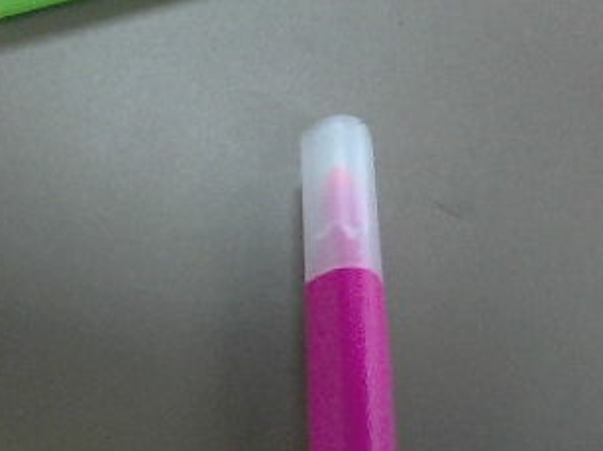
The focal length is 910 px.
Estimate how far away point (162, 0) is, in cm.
22.3
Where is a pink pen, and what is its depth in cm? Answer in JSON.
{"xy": [346, 355], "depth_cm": 16.3}
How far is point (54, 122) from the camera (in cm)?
20.3
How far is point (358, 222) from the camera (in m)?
0.178
